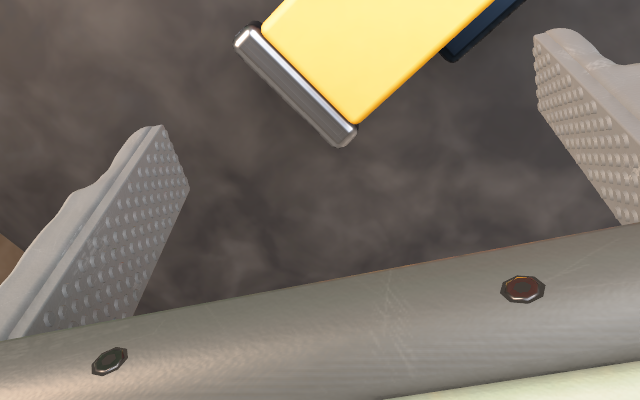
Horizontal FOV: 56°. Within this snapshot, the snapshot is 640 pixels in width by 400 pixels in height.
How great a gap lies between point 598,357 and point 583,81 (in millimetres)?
93

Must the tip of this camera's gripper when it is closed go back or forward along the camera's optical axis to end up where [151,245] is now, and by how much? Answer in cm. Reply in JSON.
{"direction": "back", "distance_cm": 2.3}

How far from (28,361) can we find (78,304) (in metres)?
0.044

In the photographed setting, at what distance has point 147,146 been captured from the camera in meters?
0.173

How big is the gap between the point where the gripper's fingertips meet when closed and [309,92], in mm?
89

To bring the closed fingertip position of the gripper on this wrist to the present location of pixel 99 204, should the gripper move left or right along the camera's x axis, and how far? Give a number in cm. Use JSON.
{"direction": "left", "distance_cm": 6.2}

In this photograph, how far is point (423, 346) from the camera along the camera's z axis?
0.210 ft

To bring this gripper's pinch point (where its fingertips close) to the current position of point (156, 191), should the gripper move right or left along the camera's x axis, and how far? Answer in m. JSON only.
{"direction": "left", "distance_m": 0.055}

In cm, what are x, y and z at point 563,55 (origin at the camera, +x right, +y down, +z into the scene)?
(6.0, -3.6, 15.0)

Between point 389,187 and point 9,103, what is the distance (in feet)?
0.771

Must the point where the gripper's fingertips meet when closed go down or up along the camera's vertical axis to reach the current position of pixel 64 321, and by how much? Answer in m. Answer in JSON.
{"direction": "down", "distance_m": 0.049}

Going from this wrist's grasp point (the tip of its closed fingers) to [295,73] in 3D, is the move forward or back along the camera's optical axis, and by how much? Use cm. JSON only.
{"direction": "forward", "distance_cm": 8.3}

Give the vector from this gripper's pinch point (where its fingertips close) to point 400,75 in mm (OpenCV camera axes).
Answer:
(25, -28, 72)

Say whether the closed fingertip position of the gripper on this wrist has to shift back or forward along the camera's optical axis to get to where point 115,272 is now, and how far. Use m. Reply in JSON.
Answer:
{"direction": "back", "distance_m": 0.044}

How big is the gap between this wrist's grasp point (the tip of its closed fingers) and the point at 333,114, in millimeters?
90

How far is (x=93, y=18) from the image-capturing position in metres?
0.339

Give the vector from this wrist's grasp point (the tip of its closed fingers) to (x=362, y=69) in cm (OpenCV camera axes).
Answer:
(0.9, -3.0, 7.3)

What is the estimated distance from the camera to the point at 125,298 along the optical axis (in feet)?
0.467

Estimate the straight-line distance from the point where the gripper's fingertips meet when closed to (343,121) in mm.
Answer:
91

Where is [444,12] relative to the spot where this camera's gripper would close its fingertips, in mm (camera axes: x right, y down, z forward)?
(42, -50, 60)
